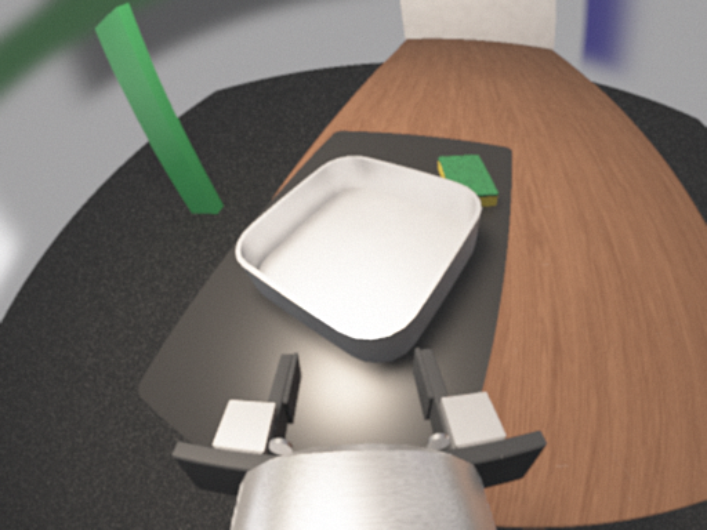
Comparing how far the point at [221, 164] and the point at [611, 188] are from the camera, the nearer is the point at [611, 188].
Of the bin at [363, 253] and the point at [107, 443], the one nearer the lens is the bin at [363, 253].
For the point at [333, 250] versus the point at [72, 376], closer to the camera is the point at [333, 250].
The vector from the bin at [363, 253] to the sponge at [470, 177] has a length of 0.21 metres.
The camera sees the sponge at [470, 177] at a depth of 0.43 metres.
